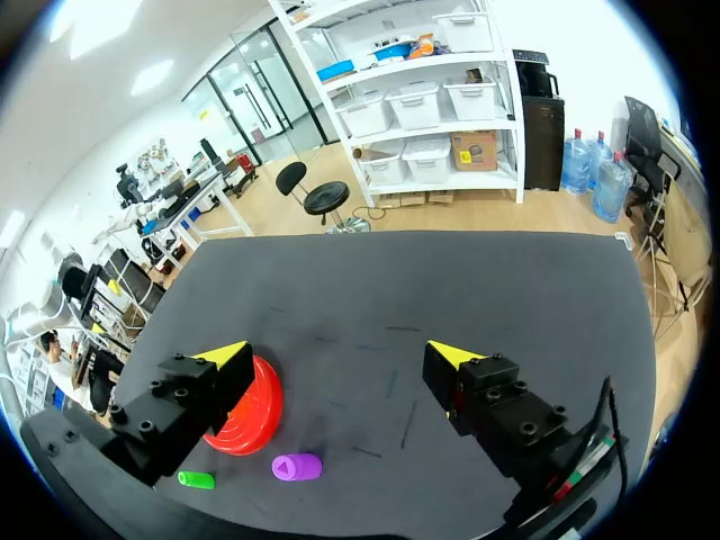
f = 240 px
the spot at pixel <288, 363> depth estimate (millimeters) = 317
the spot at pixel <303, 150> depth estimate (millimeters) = 3501
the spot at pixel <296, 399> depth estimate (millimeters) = 272
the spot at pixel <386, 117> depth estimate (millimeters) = 1215
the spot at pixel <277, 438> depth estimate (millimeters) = 239
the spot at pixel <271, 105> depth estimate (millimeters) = 3071
